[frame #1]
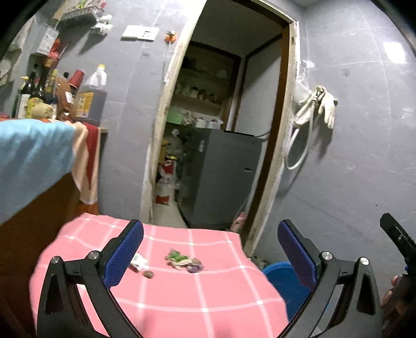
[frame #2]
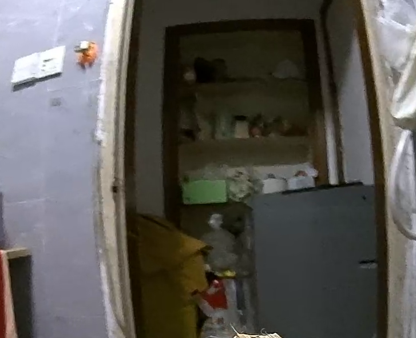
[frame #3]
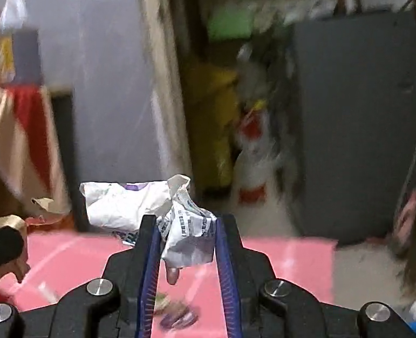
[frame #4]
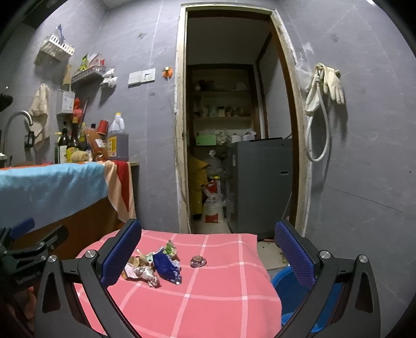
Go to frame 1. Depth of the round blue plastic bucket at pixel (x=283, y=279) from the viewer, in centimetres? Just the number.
45.7
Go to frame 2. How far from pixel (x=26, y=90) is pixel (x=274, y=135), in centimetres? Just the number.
151.8
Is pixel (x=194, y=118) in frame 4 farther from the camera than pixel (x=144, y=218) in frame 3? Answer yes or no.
yes
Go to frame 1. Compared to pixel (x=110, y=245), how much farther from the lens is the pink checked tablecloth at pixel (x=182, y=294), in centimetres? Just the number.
15.6
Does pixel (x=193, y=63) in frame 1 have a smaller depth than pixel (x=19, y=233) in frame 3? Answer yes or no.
no
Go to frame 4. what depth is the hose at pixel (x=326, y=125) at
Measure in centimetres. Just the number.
63.7
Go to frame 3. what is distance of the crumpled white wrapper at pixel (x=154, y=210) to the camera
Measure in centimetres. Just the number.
12.5
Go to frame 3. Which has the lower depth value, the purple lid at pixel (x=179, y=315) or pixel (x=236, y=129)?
purple lid at pixel (x=179, y=315)
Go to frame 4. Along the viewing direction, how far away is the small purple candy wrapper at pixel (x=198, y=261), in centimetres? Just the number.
34.3
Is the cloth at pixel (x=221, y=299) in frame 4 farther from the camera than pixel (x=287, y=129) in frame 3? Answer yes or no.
no
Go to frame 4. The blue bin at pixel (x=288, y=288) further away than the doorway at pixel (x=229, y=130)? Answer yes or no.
no
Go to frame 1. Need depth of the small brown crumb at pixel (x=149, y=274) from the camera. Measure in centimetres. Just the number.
24.8
